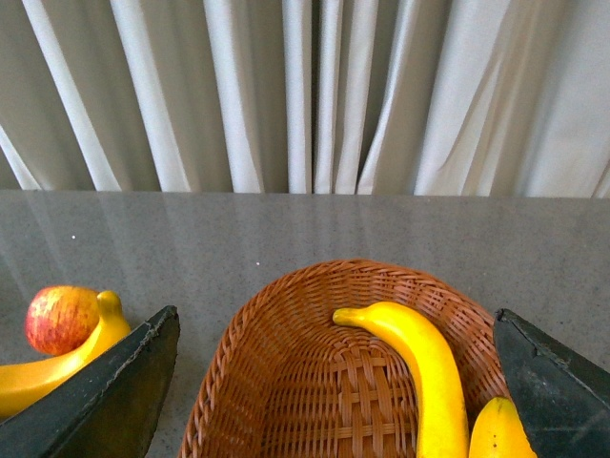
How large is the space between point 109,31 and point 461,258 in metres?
0.613

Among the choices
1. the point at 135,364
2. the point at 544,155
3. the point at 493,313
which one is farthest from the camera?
the point at 544,155

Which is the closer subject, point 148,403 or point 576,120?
point 148,403

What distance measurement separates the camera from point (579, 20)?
49.3cm

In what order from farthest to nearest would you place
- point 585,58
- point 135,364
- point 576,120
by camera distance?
point 576,120 → point 585,58 → point 135,364

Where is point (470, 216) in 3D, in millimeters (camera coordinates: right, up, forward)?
(261, 27, 597)

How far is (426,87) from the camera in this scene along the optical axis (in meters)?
0.564

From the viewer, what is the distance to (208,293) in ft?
1.494

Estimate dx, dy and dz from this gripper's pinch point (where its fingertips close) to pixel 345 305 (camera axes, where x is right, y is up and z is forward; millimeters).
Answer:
(34, -52, 290)

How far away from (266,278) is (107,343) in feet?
0.685

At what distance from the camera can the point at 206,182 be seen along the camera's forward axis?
704mm

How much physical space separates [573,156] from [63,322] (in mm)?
706

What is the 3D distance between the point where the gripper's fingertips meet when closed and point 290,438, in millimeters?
235

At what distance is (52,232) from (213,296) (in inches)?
12.30

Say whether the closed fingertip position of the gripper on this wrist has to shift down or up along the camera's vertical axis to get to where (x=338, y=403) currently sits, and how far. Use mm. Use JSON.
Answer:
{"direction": "down", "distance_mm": 119}

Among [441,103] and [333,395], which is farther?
[441,103]

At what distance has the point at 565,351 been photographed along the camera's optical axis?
0.265 feet

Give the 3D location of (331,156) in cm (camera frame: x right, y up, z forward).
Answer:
(4.2, 12.5, 61.5)

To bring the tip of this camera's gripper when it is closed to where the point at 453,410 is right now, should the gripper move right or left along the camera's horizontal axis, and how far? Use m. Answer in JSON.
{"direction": "right", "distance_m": 0.098}

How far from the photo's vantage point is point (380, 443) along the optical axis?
28.6 cm

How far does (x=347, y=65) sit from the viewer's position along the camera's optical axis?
1.729 ft

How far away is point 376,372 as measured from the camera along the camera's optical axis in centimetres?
33.7

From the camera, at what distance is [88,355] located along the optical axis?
1.006 ft

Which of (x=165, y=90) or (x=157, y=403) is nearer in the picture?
(x=157, y=403)

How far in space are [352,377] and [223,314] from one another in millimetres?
165

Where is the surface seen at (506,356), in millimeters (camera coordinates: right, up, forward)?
(50, -31, 94)

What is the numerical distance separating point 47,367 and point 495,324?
36.4 cm
